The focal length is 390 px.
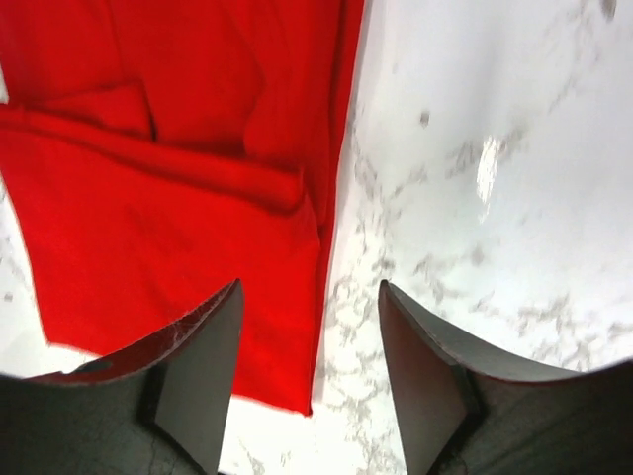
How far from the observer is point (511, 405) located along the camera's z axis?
4.9 cm

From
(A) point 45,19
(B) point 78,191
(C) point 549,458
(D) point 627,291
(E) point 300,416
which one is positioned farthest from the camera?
(E) point 300,416

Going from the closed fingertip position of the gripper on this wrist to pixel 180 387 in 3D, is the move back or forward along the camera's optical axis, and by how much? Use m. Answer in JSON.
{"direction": "back", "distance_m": 0.069}

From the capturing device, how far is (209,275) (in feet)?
0.766

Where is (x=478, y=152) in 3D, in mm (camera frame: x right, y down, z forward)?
(78, -41, 184)

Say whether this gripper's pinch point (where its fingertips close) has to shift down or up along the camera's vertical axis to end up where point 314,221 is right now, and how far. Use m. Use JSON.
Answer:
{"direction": "up", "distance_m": 0.030}

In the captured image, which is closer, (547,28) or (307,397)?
(547,28)

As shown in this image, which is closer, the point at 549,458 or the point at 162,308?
the point at 549,458

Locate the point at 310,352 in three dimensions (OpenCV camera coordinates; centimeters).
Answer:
(-0.3, 7.2, 24.3)

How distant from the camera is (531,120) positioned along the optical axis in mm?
173

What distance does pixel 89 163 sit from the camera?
0.770 feet

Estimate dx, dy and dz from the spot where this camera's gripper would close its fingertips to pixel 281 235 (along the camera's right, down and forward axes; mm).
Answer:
(-15, -22, 52)

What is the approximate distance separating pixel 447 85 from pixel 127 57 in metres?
0.165

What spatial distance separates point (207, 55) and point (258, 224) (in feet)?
0.280

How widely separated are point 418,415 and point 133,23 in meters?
0.218

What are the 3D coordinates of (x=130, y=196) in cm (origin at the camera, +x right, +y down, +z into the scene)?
(-11.1, -2.5, 23.2)

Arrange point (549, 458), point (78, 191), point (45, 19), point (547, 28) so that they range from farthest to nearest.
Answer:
point (78, 191) > point (45, 19) > point (547, 28) > point (549, 458)

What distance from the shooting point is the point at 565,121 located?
16.9 cm

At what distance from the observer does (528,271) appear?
19.8 centimetres

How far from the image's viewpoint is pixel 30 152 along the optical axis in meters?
0.249

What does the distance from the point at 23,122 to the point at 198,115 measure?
136mm

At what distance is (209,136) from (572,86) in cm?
17.0

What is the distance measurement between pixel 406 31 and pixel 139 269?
20.5 cm

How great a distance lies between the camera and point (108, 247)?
0.843 feet

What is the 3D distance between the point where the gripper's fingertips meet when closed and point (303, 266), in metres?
0.067

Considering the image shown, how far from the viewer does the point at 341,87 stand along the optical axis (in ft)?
0.602

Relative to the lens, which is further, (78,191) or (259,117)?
(78,191)
